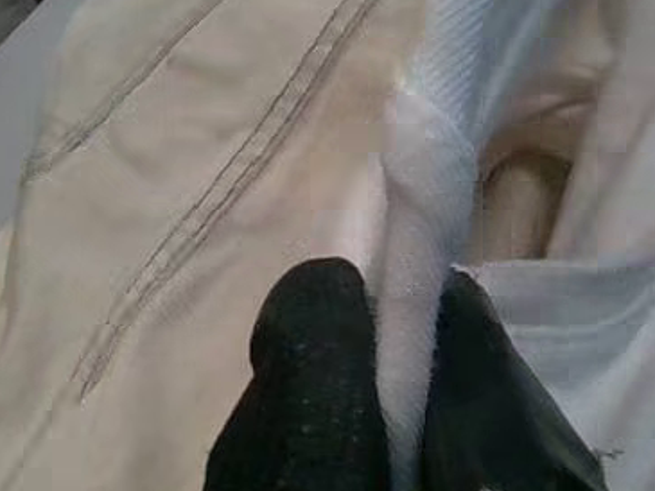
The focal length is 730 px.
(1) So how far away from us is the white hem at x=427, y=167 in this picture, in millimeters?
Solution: 71 millimeters
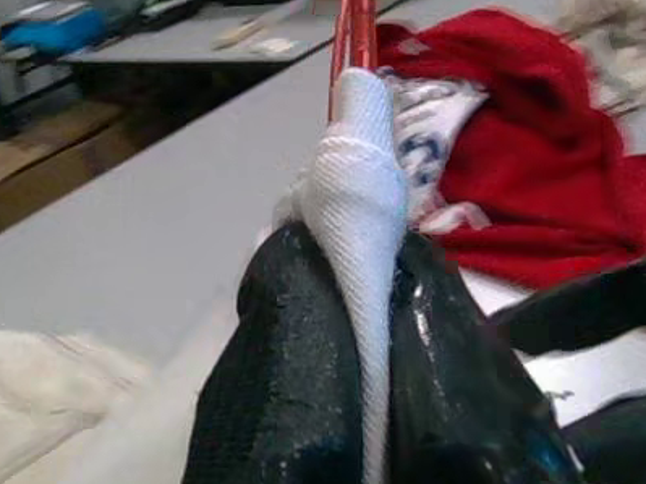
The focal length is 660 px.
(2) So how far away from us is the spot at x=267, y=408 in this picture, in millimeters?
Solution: 59 millimeters
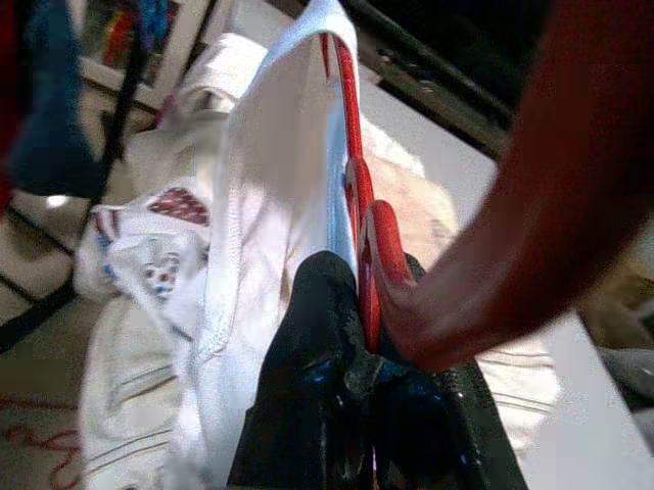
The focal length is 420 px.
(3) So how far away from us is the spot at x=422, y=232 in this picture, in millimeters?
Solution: 415 millimeters
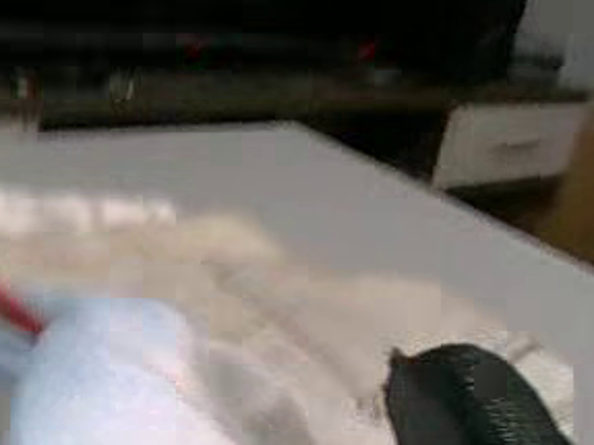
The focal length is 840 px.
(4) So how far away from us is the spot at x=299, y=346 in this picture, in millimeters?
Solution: 409 millimeters
